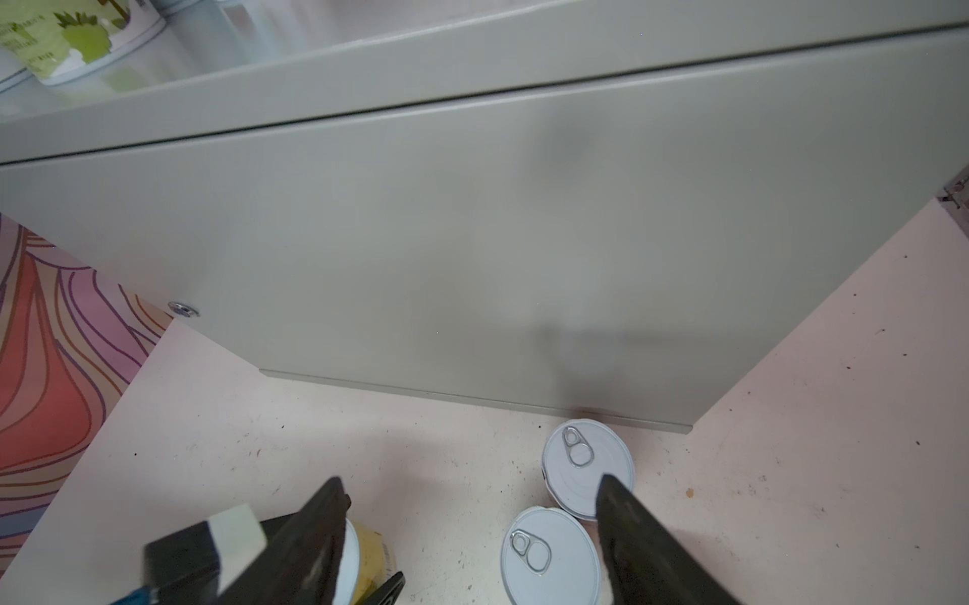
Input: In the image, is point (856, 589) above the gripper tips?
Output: No.
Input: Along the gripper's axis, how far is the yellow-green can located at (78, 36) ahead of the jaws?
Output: About 6.1 in, forward only.
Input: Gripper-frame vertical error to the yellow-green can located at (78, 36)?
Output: Move 4.9 in up.
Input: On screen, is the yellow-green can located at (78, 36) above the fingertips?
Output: Yes.
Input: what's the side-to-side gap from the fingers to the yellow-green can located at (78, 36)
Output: Should be 7.7 in to the left.
